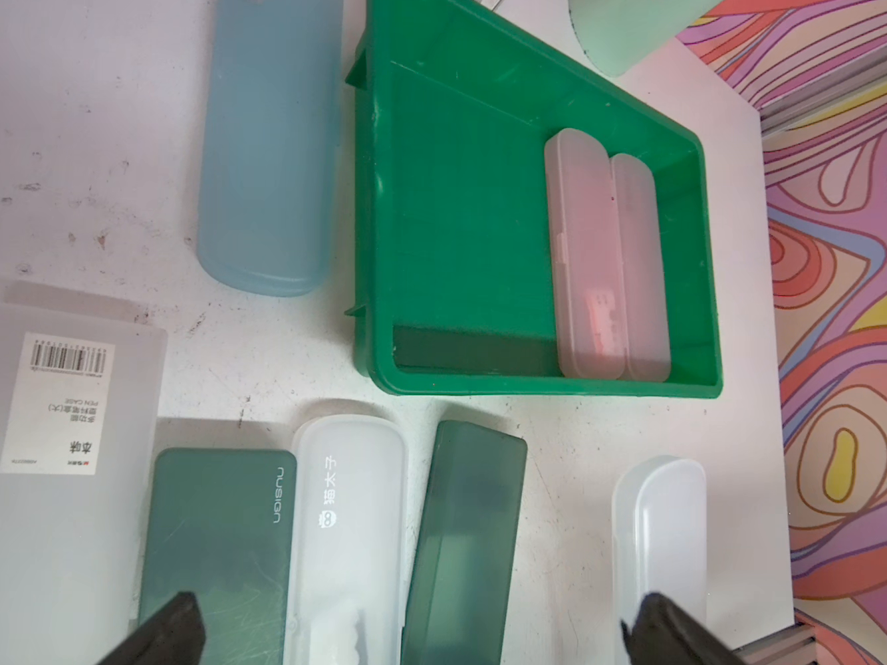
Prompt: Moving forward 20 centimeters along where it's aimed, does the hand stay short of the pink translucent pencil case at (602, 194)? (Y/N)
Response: Y

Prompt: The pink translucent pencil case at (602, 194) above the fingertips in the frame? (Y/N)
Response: Y.

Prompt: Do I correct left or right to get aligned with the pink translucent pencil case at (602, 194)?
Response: Hmm, right.

